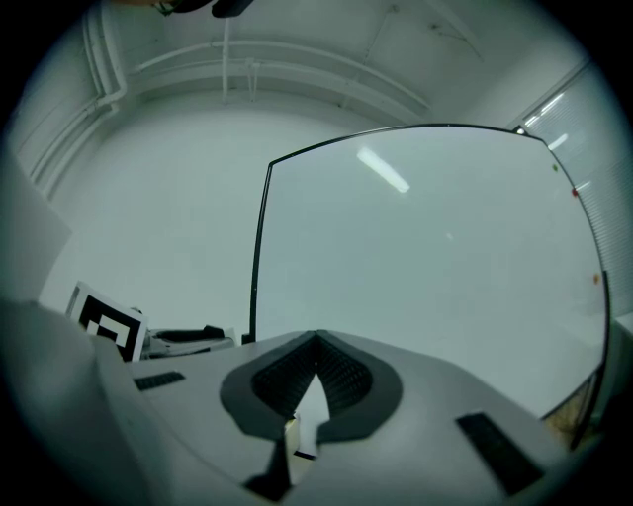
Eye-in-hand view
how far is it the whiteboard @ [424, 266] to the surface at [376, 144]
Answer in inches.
approx 14.0 inches
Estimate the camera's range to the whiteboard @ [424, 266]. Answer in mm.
I'd say 243 millimeters.
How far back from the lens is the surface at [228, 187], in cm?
Depth: 75.2 centimeters.
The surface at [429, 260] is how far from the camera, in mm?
About 242 millimeters.
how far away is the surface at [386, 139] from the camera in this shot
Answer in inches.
It's about 13.8 inches away.
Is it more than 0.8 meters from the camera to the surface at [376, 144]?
No.
